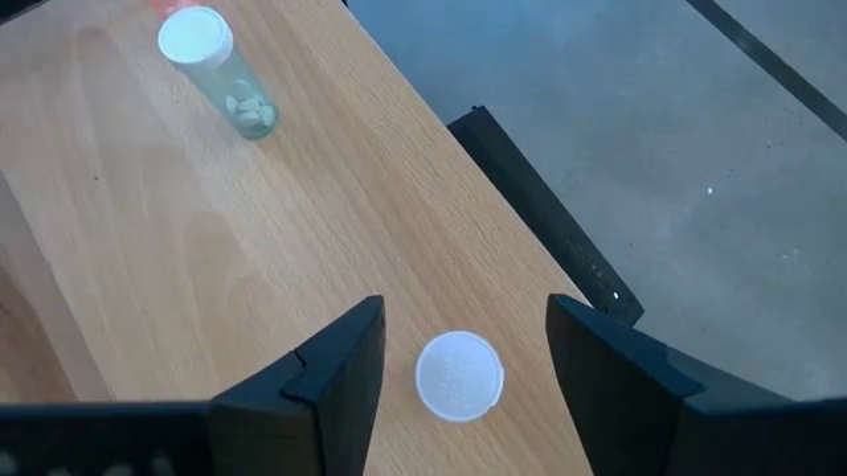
Prompt: After mirroring the image left-to-right, would the white cap at (459, 374) sit to the right or left of the bottle at (199, 48)?
Response: left

Prompt: Sweeping upward from the bottom border of the picture, would the bottle at (199, 48) be reached after the white cap at (459, 374)?
Response: yes

Prompt: Would denying that the white cap at (459, 374) is to the left of the bottle at (199, 48) be a mistake?
Response: no

Prompt: Sorting by position in the frame with the highest in the image listed first, which of the bottle at (199, 48) or the white cap at (459, 374) comes first?
Response: the bottle

